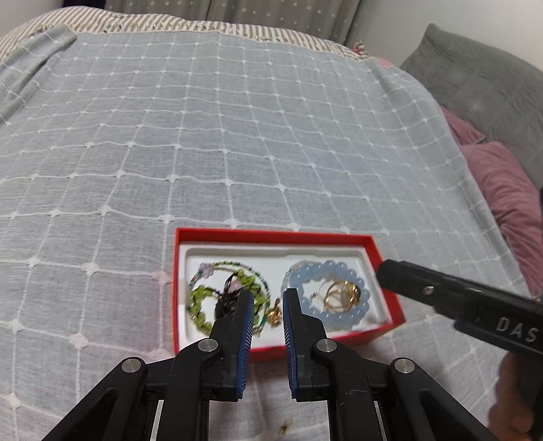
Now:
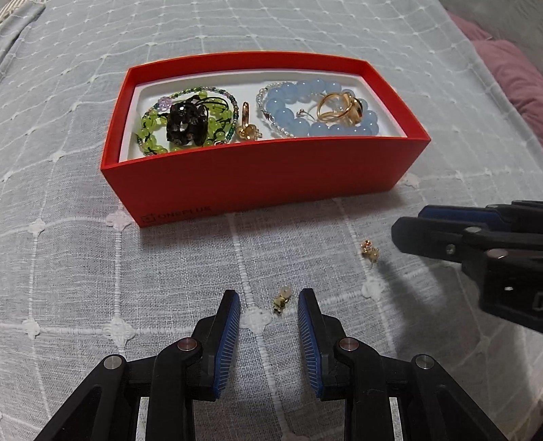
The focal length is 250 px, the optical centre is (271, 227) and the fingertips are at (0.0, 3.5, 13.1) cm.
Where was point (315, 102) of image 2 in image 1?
[325, 280]
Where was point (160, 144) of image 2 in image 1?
[209, 319]
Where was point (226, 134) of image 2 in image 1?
[260, 319]
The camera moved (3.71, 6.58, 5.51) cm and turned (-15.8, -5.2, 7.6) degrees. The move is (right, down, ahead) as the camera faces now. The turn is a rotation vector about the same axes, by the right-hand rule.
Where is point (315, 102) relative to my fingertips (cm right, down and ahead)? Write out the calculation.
In image 1: (325, 280)
Lens distortion: too large to triangulate
Depth by eye: about 15.0 cm
Right of the camera: about 2.9 cm
Down from the camera: about -8.3 cm
Offset = (right, down, depth) - fingertips = (2.9, -8.3, 15.0) - (0.0, 3.5, 13.1) = (2.9, -11.8, 1.9) cm
Between the fingers? no
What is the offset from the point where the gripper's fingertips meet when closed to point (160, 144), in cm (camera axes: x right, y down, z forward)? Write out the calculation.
In image 1: (209, 319)
Lens distortion: too large to triangulate
Depth by eye: about 12.0 cm
Right of the camera: about -6.0 cm
Down from the camera: about -4.5 cm
Offset = (right, down, depth) - fingertips = (-6.0, -4.5, 12.0) - (0.0, 3.5, 13.1) = (-6.0, -8.0, -1.1) cm
Between the fingers? no
